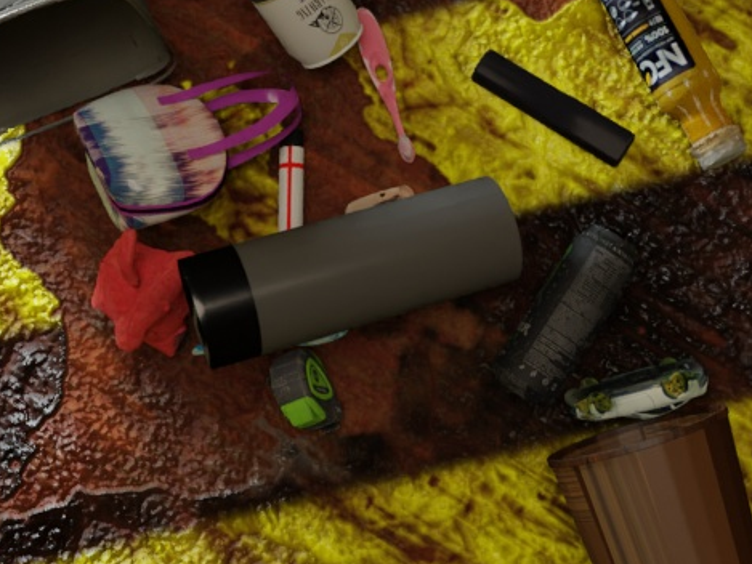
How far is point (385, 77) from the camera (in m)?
1.17
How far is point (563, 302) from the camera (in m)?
1.07
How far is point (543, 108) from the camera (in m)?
1.15
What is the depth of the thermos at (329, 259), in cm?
107.5
